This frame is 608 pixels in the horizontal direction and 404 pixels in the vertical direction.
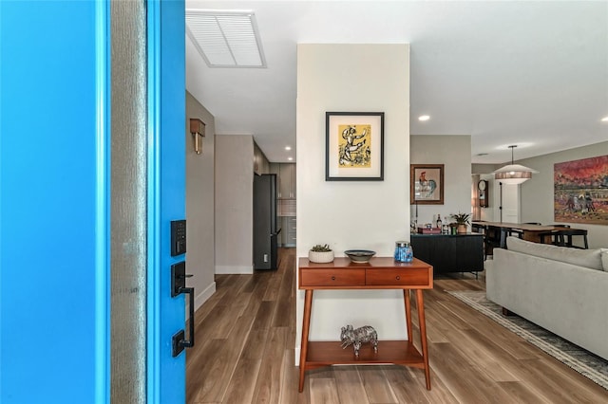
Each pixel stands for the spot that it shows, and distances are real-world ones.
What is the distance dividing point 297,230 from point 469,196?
14.7 feet

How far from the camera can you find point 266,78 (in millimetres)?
3006

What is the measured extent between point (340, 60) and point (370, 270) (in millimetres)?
1597

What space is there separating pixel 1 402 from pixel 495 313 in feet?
13.0

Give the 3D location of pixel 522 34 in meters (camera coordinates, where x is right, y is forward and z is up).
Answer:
(1.61, 2.26, 1.24)

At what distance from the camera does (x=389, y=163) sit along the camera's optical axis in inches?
93.5

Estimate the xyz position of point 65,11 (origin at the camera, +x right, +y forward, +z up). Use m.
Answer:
(-0.38, 0.49, 0.30)

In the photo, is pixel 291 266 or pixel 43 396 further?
pixel 291 266

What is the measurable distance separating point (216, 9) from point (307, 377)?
253 cm

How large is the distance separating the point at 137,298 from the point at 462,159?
597 centimetres

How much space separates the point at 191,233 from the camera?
11.3ft

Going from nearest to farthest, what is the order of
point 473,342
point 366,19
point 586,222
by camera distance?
point 366,19 → point 473,342 → point 586,222

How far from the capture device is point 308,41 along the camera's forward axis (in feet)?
7.66

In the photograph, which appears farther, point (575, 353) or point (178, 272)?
point (575, 353)

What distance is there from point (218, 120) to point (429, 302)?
378 centimetres

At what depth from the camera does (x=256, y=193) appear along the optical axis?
18.3 ft

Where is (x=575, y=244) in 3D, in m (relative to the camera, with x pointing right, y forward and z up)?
(5.93, 6.71, -0.93)

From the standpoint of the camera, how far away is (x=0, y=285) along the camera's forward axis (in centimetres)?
40

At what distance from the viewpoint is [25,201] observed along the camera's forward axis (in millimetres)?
432

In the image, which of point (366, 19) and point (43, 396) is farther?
point (366, 19)

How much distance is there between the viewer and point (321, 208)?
239cm

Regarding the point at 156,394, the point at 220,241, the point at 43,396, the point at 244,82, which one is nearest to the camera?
the point at 43,396

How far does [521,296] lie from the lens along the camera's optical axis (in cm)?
304
